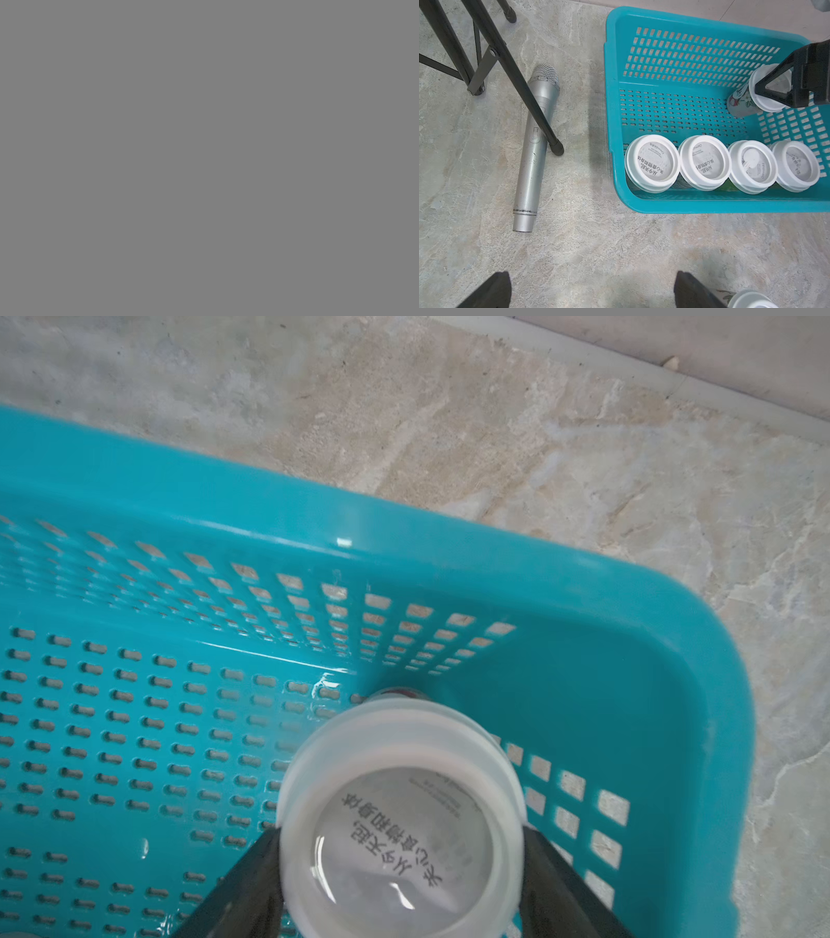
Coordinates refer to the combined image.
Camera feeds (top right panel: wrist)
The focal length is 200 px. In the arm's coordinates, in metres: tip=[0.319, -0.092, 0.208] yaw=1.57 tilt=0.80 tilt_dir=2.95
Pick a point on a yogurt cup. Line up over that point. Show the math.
Yogurt cup: pixel (739, 105)
Going straight down, the gripper lands at: (568, 248)
Error right in the picture ~ 0.297 m
Error up in the picture ~ 0.222 m
Picture right, in the arm's axes = (cos(yaw), sin(yaw)) = (cos(1.57), sin(1.57)) = (0.001, 1.000)
Picture up, in the arm's axes = (-sin(yaw), cos(yaw)) = (-1.000, 0.001)
Move = error right * picture right + error up * picture up = 0.297 * (0.001, 1.000) + 0.222 * (-1.000, 0.001) = (-0.222, 0.297) m
Target = tip + move = (0.319, -0.092) + (-0.222, 0.297) = (0.097, 0.205) m
Distance to move = sqrt((-0.222)**2 + 0.297**2) = 0.371 m
Already lined up (within 0.02 m)? 0.371 >= 0.02, so no
